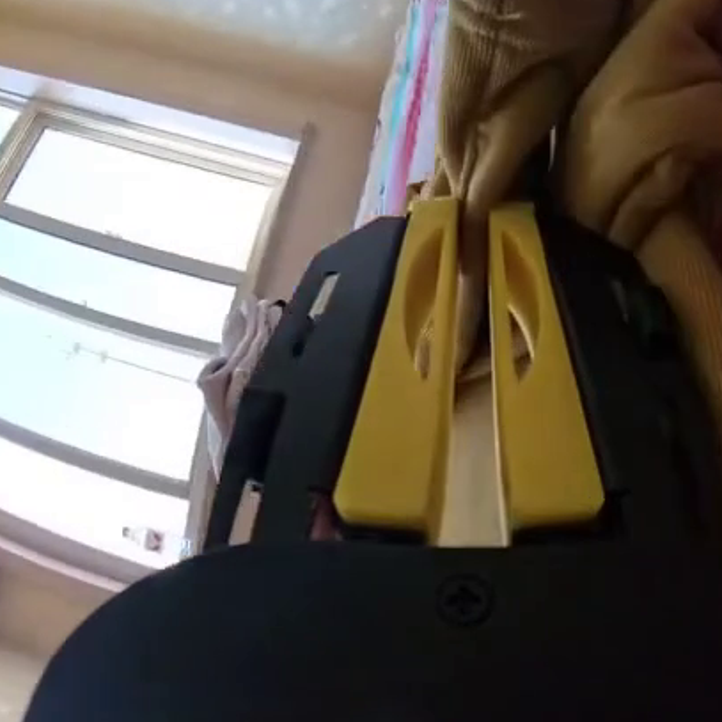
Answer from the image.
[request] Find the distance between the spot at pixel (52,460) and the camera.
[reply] 1.51 meters
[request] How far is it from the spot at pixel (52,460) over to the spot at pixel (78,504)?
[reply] 0.16 meters
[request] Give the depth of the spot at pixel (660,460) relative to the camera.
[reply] 0.06 meters
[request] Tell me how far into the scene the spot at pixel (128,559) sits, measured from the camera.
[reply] 1.44 meters
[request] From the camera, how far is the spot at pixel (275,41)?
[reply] 1.54 meters
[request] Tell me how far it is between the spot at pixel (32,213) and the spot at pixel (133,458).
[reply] 1.00 meters
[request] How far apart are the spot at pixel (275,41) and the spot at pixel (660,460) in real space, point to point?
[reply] 1.90 meters
